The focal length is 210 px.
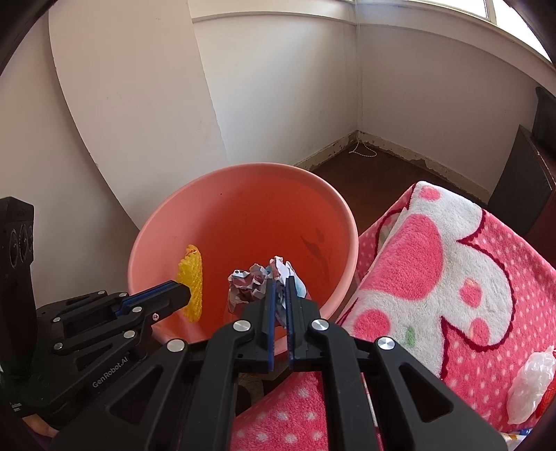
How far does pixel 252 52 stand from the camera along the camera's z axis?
566mm

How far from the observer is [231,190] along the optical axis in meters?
0.276

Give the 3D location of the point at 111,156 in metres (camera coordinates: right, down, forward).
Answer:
(-0.316, -0.136, 0.294)

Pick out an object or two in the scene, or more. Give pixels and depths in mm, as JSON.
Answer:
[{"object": "crumpled wrapper", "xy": [250, 284], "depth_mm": 147}, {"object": "pink blanket", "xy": [452, 278], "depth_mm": 153}]

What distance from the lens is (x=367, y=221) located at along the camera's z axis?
2.824ft

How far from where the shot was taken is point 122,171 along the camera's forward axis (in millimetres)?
326

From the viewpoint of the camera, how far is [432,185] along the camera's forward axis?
225 mm

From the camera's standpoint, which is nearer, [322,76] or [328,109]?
[322,76]

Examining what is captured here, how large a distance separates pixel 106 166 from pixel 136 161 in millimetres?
67

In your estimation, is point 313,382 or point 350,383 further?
point 313,382

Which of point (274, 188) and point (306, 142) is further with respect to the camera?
point (306, 142)

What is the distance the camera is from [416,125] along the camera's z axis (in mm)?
920

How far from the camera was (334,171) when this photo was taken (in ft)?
3.651

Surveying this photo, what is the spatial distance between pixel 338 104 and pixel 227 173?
1046 millimetres

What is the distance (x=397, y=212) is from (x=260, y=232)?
0.663 ft

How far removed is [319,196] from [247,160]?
26.86 inches

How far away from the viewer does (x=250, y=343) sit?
72mm

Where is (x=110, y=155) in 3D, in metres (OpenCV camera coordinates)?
(-0.317, -0.137, 0.293)
